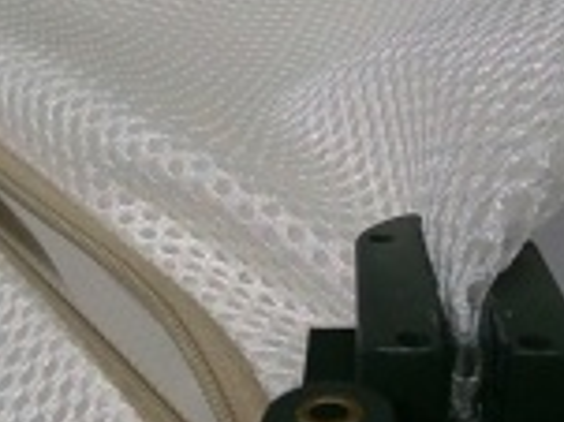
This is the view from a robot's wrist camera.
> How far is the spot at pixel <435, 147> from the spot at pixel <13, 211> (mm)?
94 mm
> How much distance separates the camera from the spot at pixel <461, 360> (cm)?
8.7 cm
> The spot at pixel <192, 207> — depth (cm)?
14.7 cm
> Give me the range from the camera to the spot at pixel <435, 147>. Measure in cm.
13.1 cm
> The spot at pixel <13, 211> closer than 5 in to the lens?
No
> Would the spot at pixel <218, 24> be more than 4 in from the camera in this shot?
Yes
